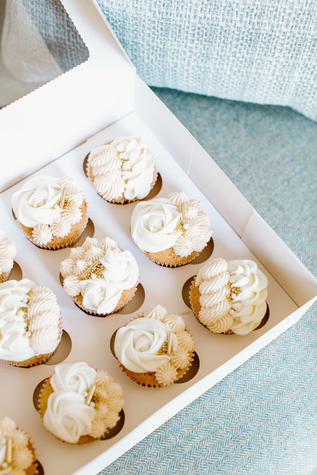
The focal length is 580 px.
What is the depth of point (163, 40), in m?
0.616
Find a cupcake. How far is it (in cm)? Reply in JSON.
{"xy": [79, 403], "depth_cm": 47.7}
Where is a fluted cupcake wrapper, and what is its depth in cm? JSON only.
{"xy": [154, 384], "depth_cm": 50.4}
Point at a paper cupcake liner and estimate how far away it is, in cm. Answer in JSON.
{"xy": [82, 437], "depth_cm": 48.0}
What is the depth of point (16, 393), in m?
0.508
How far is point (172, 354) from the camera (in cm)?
50.3
